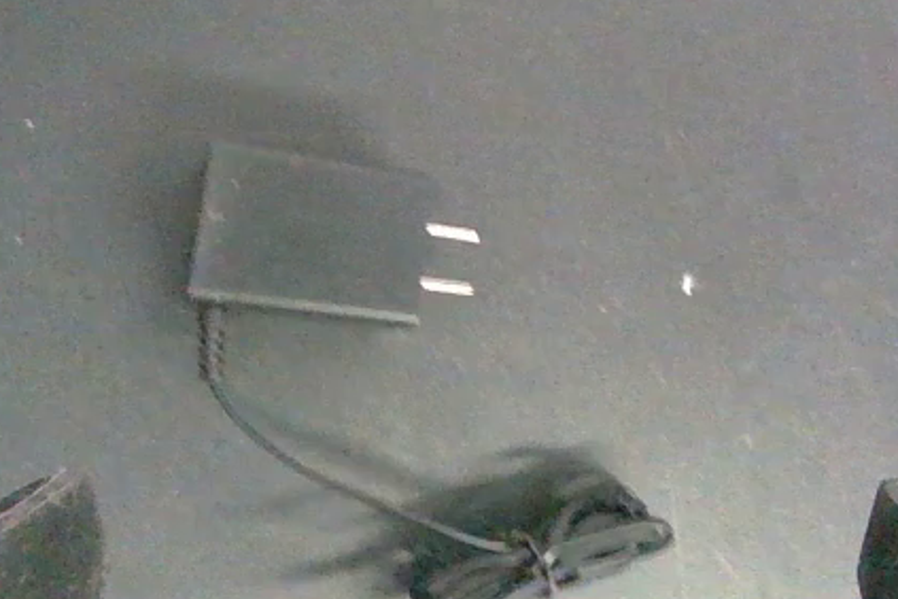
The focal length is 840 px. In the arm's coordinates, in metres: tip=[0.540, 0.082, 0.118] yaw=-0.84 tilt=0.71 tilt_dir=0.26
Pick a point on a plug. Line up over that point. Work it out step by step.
Plug: at (308, 232)
Spot straight below the gripper: (319, 456)
Offset right in the image ≈ -0.009 m
Offset up in the image ≈ 0.047 m
Image right, in the arm's axes = (cos(yaw), sin(yaw)) = (cos(-0.84), sin(-0.84)) = (0.667, -0.745)
Image up, in the arm's axes = (-sin(yaw), cos(yaw)) = (0.745, 0.667)
Move = offset right × image right + offset up × image up = -0.009 × (0.667, -0.745) + 0.047 × (0.745, 0.667) = (0.029, 0.038) m
New position = tip + move = (0.540, 0.082) + (0.029, 0.038) = (0.569, 0.120) m
Distance to move = √(0.029² + 0.038²) = 0.048 m
Lined up before the move (within 0.02 m)? 0.048 ≥ 0.02, so no
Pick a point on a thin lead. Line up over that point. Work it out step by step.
Thin lead: at (521, 544)
Spot straight below the gripper: (319, 456)
Offset right in the image ≈ 0.047 m
Offset up in the image ≈ -0.021 m
Image right, in the arm's axes = (cos(yaw), sin(yaw)) = (cos(-0.84), sin(-0.84)) = (0.667, -0.745)
Image up, in the arm's axes = (-sin(yaw), cos(yaw)) = (0.745, 0.667)
Move = offset right × image right + offset up × image up = 0.047 × (0.667, -0.745) + (-0.021) × (0.745, 0.667) = (0.016, -0.049) m
New position = tip + move = (0.540, 0.082) + (0.016, -0.049) = (0.556, 0.033) m
Distance to move = √(0.016² + (-0.049)²) = 0.052 m
Lined up before the move (within 0.02 m)? 0.052 ≥ 0.02, so no
